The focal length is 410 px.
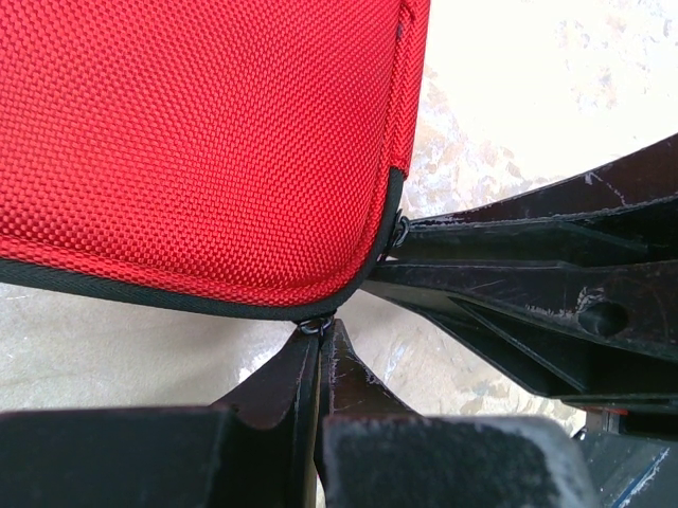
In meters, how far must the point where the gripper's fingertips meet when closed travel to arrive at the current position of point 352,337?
0.075

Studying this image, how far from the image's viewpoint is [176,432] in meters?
0.032

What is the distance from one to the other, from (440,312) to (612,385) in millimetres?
52

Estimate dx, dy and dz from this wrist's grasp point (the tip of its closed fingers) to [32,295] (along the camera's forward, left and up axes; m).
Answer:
(0.010, 0.113, 0.010)

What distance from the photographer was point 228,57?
10.4 cm

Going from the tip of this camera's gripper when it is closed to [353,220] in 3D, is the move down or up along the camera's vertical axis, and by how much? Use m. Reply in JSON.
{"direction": "up", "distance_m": 0.035}

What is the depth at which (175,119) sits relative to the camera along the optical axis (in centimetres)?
9.7

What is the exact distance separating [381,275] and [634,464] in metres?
0.308

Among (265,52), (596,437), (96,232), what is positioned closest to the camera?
(96,232)

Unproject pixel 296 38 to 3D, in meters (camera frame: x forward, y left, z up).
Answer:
(0.113, 0.014, 0.060)

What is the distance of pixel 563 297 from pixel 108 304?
0.167 m

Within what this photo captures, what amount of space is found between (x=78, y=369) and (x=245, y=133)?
126 mm

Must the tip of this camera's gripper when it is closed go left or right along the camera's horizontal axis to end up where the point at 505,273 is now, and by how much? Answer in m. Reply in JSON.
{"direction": "right", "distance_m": 0.050}

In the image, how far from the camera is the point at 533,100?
30.4 centimetres

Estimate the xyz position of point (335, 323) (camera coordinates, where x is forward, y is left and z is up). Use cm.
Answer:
(13.2, 0.3, -2.1)

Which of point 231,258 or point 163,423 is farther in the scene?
point 231,258

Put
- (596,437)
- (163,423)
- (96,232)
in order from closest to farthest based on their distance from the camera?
(163,423), (96,232), (596,437)

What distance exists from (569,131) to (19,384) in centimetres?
37.2

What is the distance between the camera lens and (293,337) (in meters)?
0.122

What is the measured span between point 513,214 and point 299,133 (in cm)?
6.3

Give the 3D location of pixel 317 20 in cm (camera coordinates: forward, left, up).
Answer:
(11.8, 0.8, 6.8)

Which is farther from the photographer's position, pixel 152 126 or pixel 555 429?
pixel 152 126

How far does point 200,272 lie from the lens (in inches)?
3.80

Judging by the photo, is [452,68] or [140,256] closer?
[140,256]

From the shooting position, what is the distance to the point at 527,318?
0.331ft

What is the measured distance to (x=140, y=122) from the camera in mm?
94

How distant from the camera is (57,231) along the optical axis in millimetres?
84
